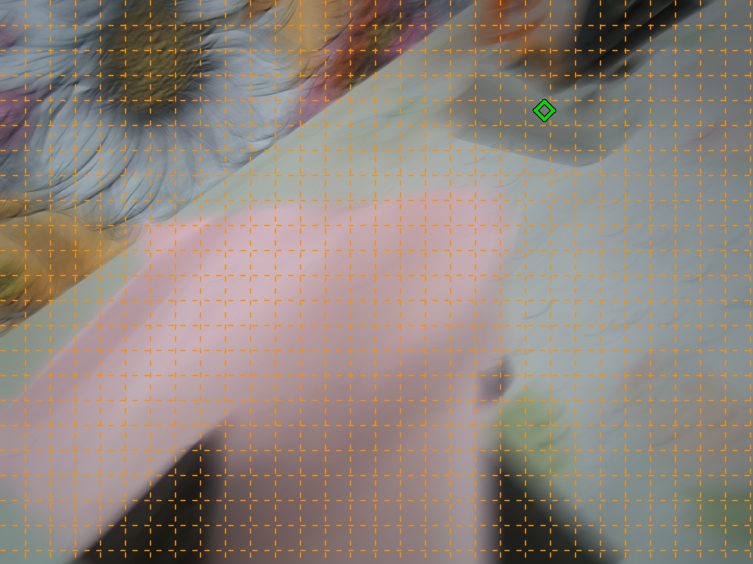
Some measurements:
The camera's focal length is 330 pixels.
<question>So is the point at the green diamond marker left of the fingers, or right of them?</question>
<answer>Right</answer>
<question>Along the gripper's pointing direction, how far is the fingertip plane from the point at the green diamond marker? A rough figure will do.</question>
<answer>19cm</answer>
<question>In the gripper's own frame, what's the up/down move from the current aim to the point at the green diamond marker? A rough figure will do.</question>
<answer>8cm up</answer>
